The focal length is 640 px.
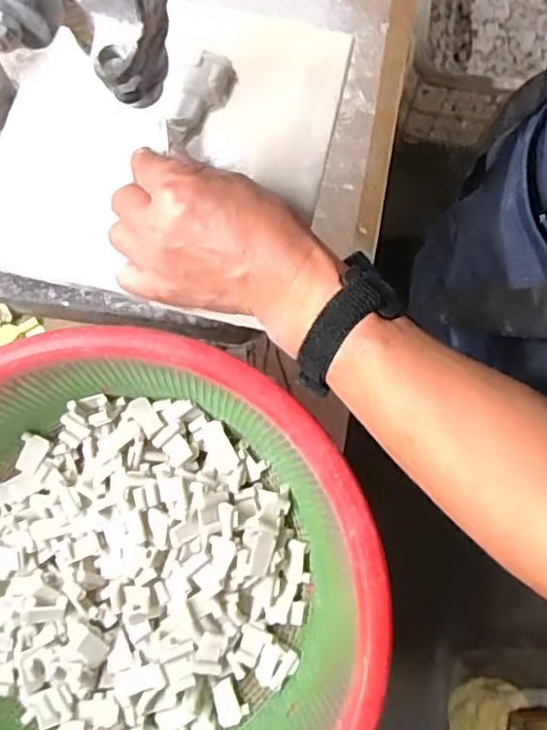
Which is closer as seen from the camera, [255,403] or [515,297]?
[515,297]

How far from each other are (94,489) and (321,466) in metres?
0.23

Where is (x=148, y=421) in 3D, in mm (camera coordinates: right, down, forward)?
(-121, 53, 621)

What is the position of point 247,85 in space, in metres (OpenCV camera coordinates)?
(-0.018, -0.193, 0.435)

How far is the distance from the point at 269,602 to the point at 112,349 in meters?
0.28

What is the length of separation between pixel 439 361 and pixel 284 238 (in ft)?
0.35

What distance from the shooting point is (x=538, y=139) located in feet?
1.31

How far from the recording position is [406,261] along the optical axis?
1237mm

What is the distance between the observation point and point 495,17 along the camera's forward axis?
1266mm

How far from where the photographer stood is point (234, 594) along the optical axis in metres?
0.61

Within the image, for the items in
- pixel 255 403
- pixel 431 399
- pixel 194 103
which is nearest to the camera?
pixel 431 399

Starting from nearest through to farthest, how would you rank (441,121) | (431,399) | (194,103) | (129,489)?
(431,399), (194,103), (129,489), (441,121)

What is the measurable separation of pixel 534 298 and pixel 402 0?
50.6 cm

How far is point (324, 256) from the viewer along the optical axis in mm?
348

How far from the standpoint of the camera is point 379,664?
489 mm

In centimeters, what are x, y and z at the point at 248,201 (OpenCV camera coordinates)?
(-1.4, -9.0, 35.0)

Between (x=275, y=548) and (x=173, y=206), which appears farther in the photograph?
(x=275, y=548)

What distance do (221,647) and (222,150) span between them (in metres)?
0.45

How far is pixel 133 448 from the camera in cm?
61.4

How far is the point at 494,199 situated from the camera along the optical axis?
51.7 centimetres

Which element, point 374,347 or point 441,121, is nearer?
point 374,347

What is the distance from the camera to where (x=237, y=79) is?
435 mm

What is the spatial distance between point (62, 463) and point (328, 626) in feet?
0.96
